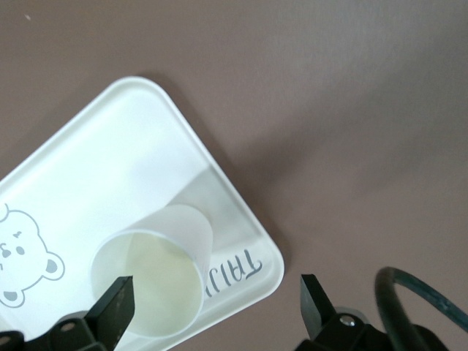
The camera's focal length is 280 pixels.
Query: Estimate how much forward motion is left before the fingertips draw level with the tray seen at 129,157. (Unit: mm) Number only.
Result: 92
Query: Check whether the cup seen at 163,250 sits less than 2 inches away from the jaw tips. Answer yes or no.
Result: no
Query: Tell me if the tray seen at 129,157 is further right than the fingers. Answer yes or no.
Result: no
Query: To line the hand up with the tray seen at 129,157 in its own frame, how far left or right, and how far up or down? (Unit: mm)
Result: left by 81 and up by 66
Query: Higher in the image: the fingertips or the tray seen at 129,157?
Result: the tray seen at 129,157
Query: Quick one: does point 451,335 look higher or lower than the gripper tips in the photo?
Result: lower
